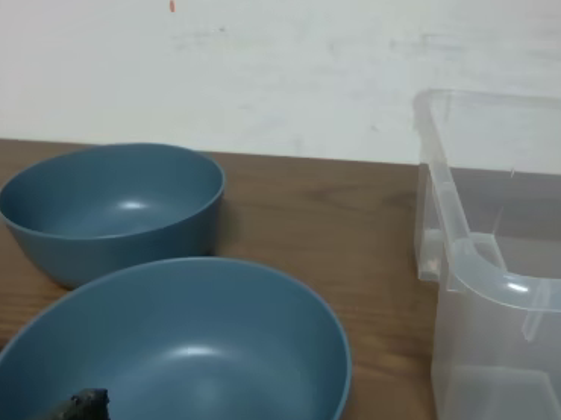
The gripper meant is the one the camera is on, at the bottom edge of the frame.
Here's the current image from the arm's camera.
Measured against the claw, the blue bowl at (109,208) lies left.
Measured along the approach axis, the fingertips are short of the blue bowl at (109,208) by 35.4 cm.
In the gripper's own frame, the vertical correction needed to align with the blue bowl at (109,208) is 10.6 cm down.
